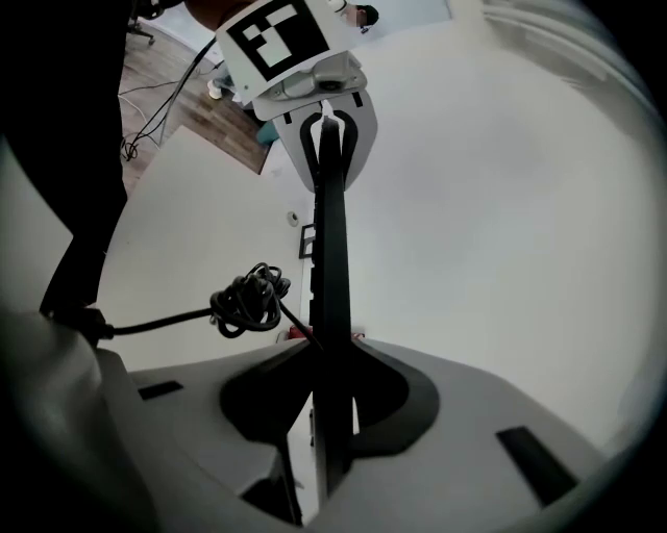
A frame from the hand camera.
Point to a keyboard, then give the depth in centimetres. (329, 260), 10.7 centimeters
